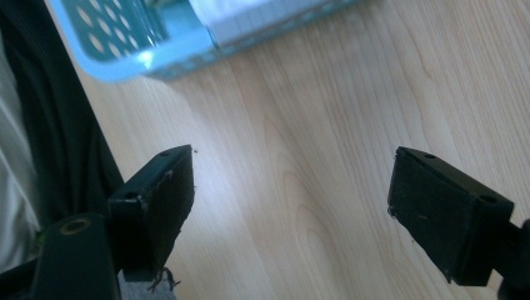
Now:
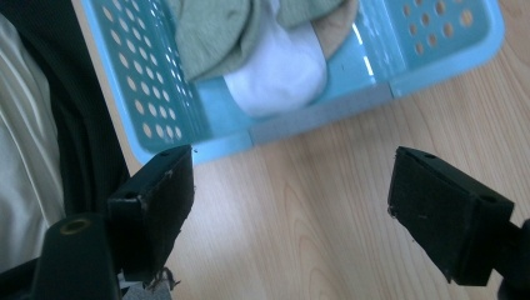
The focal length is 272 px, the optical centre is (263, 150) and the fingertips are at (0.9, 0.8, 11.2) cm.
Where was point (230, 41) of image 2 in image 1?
out of view
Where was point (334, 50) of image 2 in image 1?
out of view
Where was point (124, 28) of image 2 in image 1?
out of view
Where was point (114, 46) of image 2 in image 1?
out of view
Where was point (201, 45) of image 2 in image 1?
out of view
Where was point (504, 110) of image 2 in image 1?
[498, 20]
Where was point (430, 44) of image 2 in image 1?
out of view
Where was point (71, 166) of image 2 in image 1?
[34, 112]
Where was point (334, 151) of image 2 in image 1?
[315, 78]
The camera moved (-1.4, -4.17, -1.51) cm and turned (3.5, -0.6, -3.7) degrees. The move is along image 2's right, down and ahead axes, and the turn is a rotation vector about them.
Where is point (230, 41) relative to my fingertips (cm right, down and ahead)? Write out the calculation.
Match in image 1: out of view, so can't triangulate
Depth ≈ 18.3 cm
Right of the camera = (x - centre x) · depth / focal length = (230 - 263) · 18.3 / 272 = -2.2 cm
Down from the camera = (y - centre y) · depth / focal length = (41 - 150) · 18.3 / 272 = -7.3 cm
From the fingertips = (right, down, depth) - fingertips = (-2.2, -7.3, 18.3) - (0.9, 0.8, 11.2) = (-3.1, -8.1, 7.1) cm
Between the fingers? no
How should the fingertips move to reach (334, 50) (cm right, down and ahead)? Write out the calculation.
Match in image 1: out of view, so can't triangulate
Depth ≈ 21.6 cm
Right of the camera = (x - centre x) · depth / focal length = (334 - 263) · 21.6 / 272 = 5.6 cm
Down from the camera = (y - centre y) · depth / focal length = (50 - 150) · 21.6 / 272 = -7.9 cm
From the fingertips = (right, down, depth) - fingertips = (5.6, -7.9, 21.6) - (0.9, 0.8, 11.2) = (4.7, -8.7, 10.4) cm
Between the fingers? no
